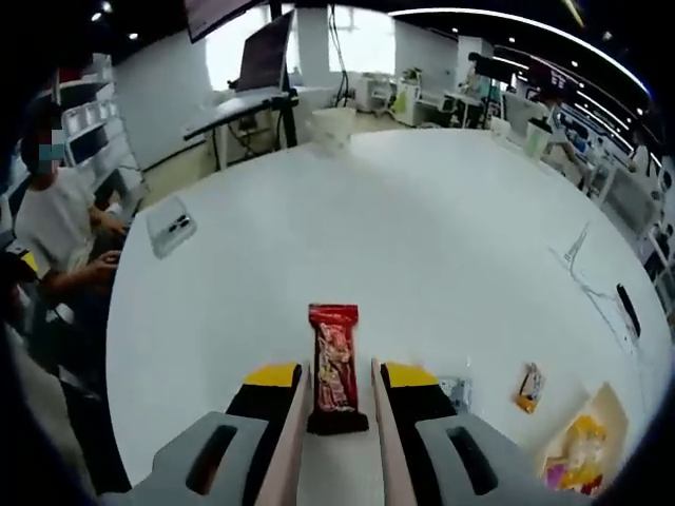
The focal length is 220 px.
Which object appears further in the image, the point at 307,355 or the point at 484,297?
the point at 484,297

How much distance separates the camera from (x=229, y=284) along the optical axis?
19.3cm

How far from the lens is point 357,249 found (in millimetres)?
218

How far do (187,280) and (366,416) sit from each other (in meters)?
0.211

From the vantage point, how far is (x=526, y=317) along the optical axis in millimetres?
156

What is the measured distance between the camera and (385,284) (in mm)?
191

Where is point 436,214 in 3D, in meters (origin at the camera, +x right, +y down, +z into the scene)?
(0.117, -0.058, 0.256)

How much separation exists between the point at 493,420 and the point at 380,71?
17.928ft

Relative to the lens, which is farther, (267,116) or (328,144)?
(267,116)

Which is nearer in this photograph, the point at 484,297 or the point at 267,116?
the point at 484,297

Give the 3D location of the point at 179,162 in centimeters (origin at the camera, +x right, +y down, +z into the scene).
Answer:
(-267.1, -163.0, 271.6)

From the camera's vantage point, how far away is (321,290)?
188 mm

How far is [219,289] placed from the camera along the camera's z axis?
0.620ft

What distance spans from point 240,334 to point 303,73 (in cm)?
473.1

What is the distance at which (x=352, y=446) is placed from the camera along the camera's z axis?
10.6cm

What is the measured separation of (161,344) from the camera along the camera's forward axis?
14.7cm

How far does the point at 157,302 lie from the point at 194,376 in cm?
10.3

